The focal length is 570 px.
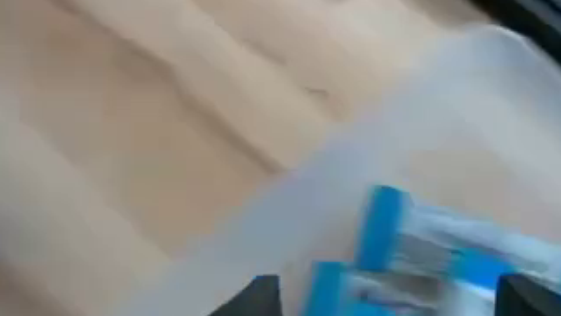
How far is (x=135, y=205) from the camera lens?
0.764ft

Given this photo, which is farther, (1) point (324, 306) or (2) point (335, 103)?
(2) point (335, 103)

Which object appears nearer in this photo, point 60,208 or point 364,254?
point 364,254

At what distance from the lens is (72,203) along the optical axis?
23.3cm

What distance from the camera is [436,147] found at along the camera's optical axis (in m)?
0.24

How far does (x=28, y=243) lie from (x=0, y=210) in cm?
1.8

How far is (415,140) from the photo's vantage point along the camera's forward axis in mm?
245

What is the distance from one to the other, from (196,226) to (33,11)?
4.93 inches

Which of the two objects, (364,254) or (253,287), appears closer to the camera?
(253,287)

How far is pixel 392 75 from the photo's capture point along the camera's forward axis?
0.849 ft

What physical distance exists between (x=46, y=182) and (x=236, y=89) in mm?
85

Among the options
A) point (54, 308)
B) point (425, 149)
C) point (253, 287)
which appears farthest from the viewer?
point (425, 149)

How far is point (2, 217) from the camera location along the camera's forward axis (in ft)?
0.76

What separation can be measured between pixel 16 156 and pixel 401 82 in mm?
164

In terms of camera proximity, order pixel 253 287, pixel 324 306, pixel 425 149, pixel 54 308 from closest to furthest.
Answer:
pixel 253 287 → pixel 324 306 → pixel 54 308 → pixel 425 149

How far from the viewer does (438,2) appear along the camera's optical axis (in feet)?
0.91

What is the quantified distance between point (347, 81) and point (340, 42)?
0.02 meters

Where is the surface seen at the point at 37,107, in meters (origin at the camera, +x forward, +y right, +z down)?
(0.251, -0.099, -0.020)

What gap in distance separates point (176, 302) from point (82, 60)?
115 mm

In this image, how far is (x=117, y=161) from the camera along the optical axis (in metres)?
0.24

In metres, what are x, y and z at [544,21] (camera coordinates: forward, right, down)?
(0.255, 0.122, -0.063)

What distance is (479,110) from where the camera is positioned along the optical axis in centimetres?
25.1

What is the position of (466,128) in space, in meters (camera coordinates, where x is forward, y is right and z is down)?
(0.247, 0.083, -0.013)
